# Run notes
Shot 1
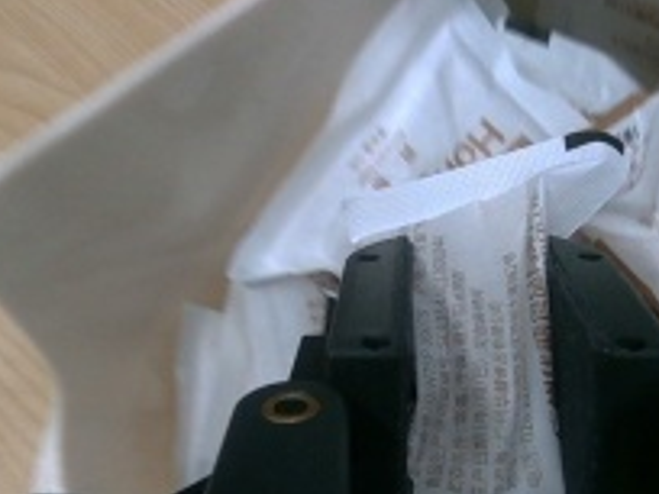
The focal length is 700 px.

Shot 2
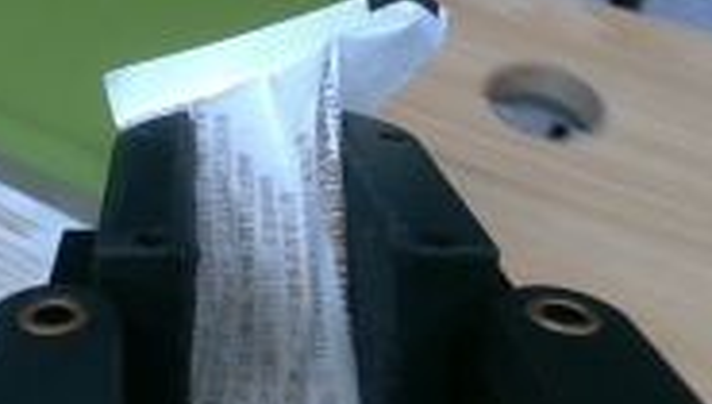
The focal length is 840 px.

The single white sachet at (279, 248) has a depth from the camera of 8.6 cm.
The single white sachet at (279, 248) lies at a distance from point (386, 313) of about 1.4 cm.
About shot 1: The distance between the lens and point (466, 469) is 8.3 cm.
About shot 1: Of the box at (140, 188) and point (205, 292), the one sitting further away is point (205, 292).
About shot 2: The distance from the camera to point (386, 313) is 7.8 cm.
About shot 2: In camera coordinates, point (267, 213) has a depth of 8.8 cm.
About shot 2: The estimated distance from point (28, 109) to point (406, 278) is 11.8 cm.
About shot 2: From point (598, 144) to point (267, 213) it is 30.2 cm.
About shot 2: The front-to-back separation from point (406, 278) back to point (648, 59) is 33.5 cm.
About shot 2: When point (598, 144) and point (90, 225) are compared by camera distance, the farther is point (598, 144).
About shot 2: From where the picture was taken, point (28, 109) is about 16.6 cm away.
